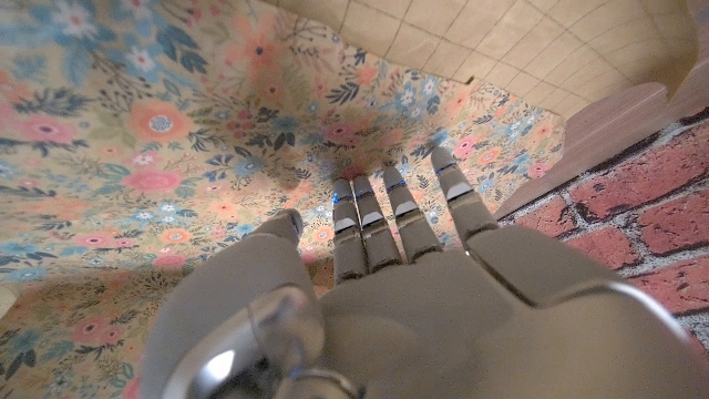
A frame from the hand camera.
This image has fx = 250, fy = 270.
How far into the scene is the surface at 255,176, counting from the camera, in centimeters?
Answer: 12.3 centimeters
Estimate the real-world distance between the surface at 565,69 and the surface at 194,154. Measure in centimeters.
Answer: 17.8 centimeters
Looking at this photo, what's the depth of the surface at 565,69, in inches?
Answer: 4.8 inches
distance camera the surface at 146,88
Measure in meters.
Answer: 0.078 meters
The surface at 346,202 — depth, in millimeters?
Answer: 125 millimeters
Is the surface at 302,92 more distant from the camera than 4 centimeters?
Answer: yes
